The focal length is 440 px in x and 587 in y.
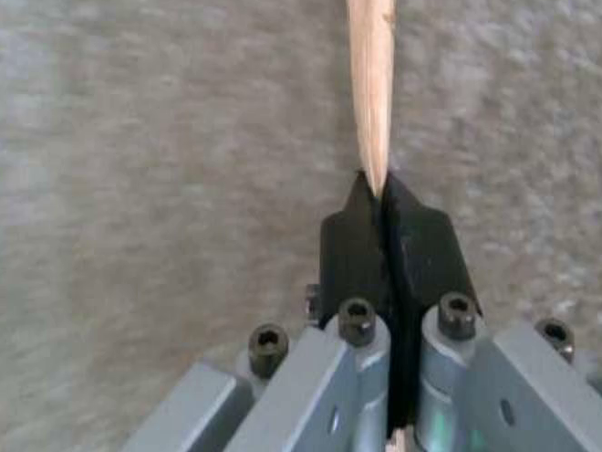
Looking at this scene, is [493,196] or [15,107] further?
[15,107]

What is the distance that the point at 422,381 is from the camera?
93 millimetres

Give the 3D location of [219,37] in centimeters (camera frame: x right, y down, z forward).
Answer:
(-2.4, -4.2, 13.3)

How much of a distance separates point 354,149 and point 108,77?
7.9cm

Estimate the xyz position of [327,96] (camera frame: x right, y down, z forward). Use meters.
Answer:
(0.008, -0.028, 0.125)

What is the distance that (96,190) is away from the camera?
139 mm

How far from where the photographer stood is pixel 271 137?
0.128m

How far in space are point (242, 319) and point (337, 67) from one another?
0.060 m

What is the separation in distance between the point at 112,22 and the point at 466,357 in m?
0.127

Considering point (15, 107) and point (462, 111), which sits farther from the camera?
point (15, 107)

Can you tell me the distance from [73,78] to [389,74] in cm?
9.9

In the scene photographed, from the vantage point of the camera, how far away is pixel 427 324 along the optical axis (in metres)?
0.090

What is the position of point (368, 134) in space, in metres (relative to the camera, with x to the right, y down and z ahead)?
(0.018, -0.019, 0.119)

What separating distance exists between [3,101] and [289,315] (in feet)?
0.354

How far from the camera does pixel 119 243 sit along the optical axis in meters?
0.135

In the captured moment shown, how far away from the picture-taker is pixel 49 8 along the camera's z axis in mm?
147

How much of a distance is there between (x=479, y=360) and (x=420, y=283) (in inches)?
0.73

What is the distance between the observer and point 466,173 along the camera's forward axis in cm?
11.6

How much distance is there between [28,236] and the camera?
0.142 metres

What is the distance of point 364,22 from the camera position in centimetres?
11.7
